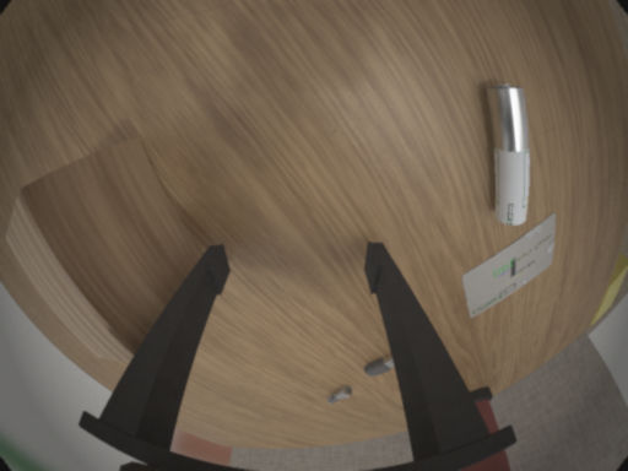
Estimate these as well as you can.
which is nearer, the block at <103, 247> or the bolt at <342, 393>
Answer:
The block.
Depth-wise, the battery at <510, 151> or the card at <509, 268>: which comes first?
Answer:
The battery.
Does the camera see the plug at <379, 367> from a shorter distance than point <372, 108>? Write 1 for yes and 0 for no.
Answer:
0
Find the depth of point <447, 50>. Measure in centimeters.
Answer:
6.7 cm.
